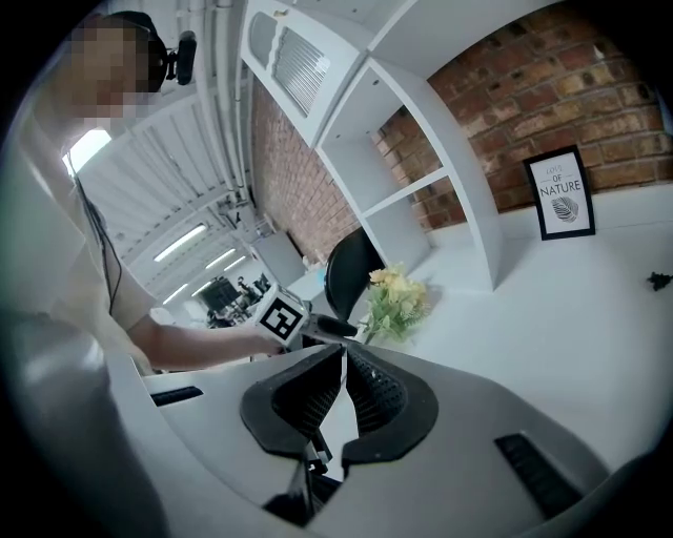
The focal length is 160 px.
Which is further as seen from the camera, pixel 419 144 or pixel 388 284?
pixel 419 144

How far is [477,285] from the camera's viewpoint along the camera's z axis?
0.930 ft

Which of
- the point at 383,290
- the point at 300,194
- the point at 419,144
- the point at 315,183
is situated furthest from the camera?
the point at 300,194

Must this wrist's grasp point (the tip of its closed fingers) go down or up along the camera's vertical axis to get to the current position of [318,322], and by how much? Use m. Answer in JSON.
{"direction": "down", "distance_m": 0.053}

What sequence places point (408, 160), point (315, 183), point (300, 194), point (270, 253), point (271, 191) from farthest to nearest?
point (270, 253) > point (271, 191) > point (300, 194) > point (315, 183) > point (408, 160)

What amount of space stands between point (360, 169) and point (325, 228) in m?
0.921

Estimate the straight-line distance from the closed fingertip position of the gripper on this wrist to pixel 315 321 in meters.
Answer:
0.203

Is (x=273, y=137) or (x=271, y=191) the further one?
(x=271, y=191)

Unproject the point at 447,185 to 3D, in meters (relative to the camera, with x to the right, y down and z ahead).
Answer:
(0.352, -0.283, 0.452)

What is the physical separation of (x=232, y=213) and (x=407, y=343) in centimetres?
361.4

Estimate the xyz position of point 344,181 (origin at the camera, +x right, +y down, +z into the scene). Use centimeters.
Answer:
(0.0, -24.0, 40.7)

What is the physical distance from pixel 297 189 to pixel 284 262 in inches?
47.17

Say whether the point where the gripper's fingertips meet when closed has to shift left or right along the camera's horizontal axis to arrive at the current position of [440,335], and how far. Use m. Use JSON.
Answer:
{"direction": "right", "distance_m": 0.182}

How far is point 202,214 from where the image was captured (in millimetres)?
2413

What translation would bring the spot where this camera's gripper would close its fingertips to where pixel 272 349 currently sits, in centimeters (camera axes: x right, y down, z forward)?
(-11.7, 8.8, 13.7)

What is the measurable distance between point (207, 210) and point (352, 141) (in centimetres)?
352.0

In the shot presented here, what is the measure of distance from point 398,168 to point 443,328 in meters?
0.579

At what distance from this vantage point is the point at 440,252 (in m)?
0.486

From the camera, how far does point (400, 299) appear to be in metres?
0.331

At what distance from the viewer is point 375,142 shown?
1.759 feet

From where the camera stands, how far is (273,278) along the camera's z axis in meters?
2.176

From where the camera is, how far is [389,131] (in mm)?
468

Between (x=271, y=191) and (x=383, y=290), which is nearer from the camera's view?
(x=383, y=290)

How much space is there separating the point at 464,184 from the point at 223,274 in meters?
4.472

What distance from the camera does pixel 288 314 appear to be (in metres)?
0.230

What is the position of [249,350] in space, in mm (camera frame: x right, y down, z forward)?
(-163, 142, 231)

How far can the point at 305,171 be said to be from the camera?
3.421ft
